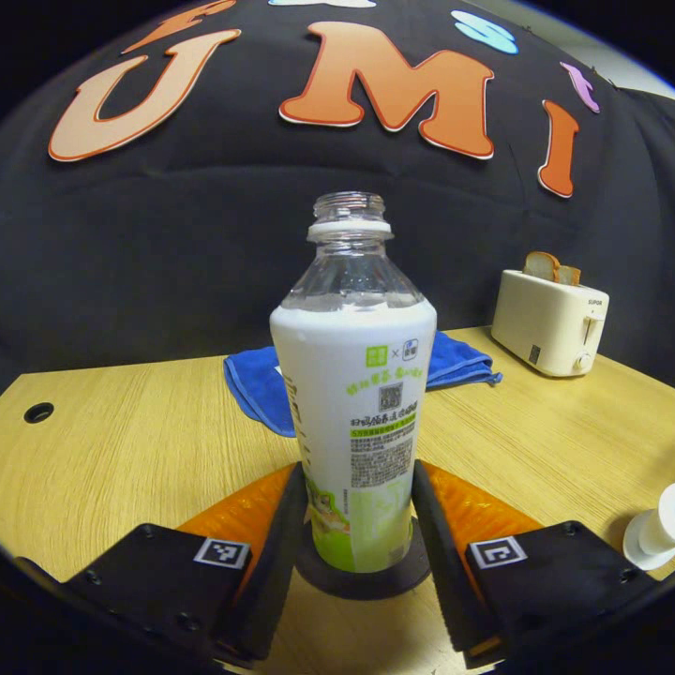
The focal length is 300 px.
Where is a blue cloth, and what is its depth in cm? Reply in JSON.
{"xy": [458, 367], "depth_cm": 42.6}
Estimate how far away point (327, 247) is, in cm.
10.4
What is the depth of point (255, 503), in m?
0.102
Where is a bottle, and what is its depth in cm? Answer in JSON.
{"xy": [354, 317], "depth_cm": 8.9}
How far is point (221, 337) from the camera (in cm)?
44.1
